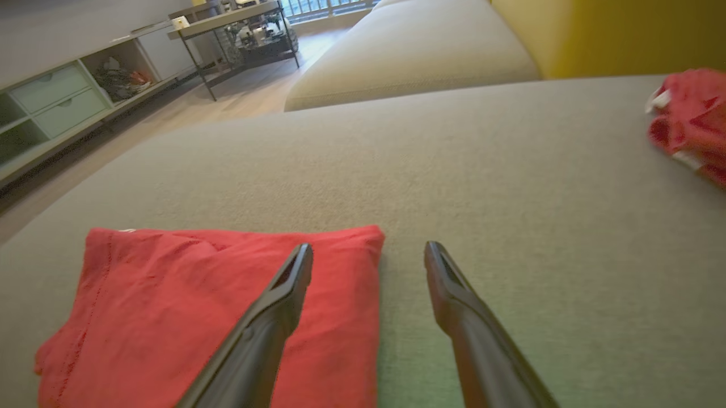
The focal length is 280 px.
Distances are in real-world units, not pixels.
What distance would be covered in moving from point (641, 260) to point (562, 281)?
0.156 feet

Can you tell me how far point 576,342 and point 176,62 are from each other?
3.069 m

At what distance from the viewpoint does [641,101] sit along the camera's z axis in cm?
27.5

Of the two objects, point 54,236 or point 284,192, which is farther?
point 54,236

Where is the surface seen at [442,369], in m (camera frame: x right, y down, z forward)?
(0.040, 0.073, 0.143)

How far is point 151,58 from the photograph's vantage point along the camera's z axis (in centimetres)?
206.4

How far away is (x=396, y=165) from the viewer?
25.9 cm

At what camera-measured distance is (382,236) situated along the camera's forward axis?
0.585 ft

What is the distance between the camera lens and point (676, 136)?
0.174 meters

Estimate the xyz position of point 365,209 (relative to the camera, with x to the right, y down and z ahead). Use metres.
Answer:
(0.001, -0.014, 0.225)

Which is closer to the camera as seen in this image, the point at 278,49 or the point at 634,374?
the point at 634,374

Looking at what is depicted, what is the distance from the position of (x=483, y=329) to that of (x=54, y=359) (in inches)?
10.05

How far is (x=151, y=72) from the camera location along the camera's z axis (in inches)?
82.96

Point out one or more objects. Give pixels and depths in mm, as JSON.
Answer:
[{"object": "garment", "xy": [187, 306], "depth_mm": 160}]

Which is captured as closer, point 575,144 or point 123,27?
point 575,144

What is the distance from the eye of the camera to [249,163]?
322 mm

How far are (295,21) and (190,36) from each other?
7.383 feet

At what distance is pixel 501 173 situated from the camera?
0.734 ft
